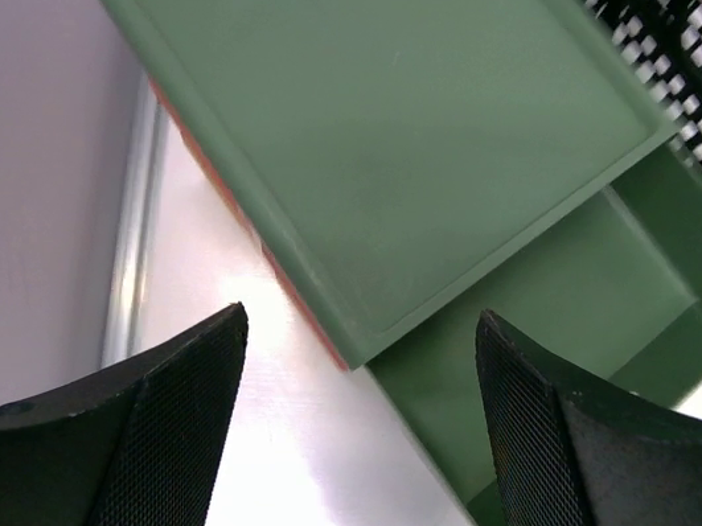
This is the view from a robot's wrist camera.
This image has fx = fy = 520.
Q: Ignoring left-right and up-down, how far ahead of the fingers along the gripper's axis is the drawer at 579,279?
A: Something like 9.5 centimeters.
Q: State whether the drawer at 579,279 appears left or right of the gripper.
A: Right, that's it.
